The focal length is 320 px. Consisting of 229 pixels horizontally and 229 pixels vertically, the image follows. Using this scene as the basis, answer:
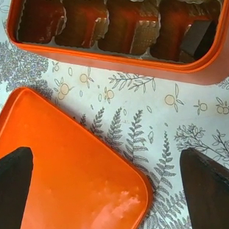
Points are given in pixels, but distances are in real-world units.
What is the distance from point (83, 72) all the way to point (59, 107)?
4.2cm

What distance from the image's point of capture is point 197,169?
123 mm

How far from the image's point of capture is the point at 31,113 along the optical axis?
327mm

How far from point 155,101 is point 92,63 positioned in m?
0.063

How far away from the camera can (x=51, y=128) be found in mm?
312

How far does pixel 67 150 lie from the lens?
0.987 ft

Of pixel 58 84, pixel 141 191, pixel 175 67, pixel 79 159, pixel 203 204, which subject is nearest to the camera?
pixel 203 204

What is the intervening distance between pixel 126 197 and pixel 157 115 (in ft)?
0.240

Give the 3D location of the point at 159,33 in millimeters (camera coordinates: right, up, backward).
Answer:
(31, 57, -224)

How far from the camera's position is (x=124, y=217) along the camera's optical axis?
0.875 feet

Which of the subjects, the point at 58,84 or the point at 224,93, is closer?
the point at 224,93

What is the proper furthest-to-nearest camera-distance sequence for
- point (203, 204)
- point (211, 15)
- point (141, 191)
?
1. point (141, 191)
2. point (211, 15)
3. point (203, 204)

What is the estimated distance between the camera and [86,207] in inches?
11.27

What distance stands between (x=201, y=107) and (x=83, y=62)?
0.108 meters

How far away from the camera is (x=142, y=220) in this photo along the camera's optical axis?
26.1cm

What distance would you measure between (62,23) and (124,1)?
0.189 feet

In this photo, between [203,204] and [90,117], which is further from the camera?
[90,117]

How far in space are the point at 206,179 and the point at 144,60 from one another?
0.374 ft

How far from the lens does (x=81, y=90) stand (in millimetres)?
303

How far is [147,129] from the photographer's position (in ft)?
0.873

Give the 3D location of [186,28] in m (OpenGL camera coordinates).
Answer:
(0.054, 0.065, -0.243)

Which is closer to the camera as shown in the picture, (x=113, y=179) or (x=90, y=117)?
(x=113, y=179)

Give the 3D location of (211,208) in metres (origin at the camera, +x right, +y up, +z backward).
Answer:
(0.032, -0.031, -0.107)
